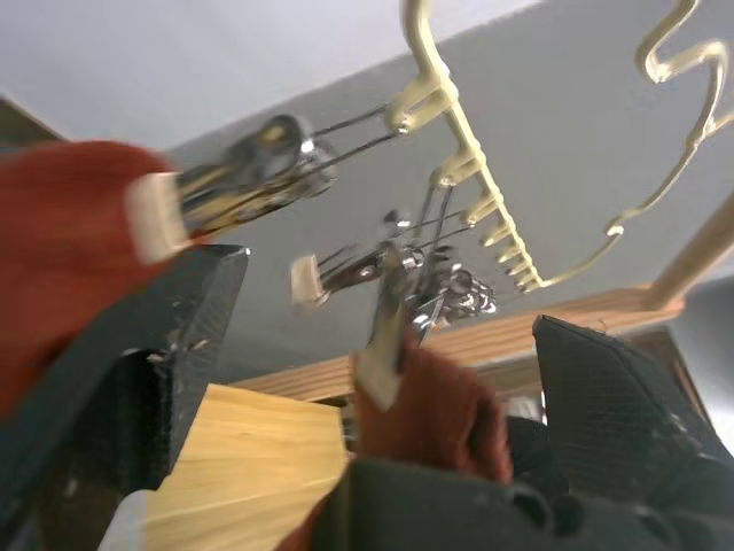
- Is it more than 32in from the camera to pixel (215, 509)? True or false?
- False
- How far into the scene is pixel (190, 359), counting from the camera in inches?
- Around 2.8in
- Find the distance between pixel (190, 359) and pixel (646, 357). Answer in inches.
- Around 3.2in
